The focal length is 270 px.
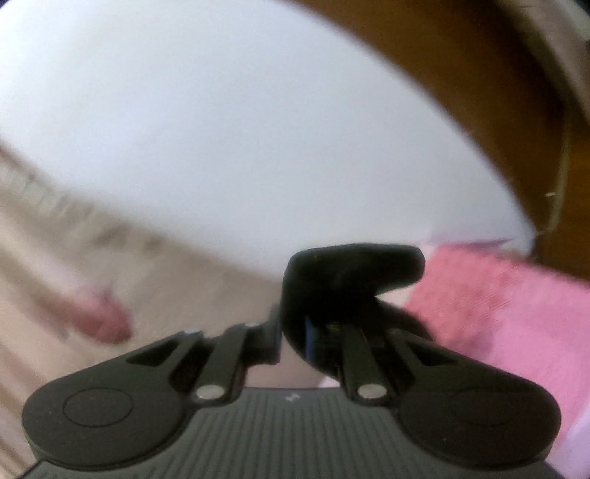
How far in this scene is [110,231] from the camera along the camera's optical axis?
33.2 cm

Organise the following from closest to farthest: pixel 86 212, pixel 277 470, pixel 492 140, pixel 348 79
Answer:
1. pixel 277 470
2. pixel 86 212
3. pixel 348 79
4. pixel 492 140

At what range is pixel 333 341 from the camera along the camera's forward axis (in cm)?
8.7

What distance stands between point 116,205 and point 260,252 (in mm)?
225

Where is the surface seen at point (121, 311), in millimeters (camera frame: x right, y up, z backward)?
(-262, -90, -347)

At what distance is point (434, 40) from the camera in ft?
1.28

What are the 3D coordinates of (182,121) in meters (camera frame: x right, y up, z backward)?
(-0.162, 0.182, -0.335)

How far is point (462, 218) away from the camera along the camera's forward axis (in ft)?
1.60

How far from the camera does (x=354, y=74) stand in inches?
14.91

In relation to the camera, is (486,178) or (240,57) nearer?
(240,57)

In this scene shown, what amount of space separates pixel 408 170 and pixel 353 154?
0.11 meters

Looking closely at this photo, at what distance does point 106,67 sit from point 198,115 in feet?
0.63

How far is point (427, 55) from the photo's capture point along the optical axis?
0.40m

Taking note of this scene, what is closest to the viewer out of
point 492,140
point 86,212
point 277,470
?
point 277,470

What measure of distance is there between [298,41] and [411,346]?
0.45 m

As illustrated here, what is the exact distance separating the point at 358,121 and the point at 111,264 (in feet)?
1.42

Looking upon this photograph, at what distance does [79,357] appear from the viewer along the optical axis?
34.6cm

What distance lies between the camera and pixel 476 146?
18.35 inches

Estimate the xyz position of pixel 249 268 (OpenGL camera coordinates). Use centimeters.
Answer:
(-7.0, -2.5, -39.3)

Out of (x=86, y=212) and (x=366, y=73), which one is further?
(x=366, y=73)

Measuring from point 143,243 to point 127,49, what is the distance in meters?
0.31

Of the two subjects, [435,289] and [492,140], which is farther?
[492,140]

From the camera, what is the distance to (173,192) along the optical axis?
351 millimetres
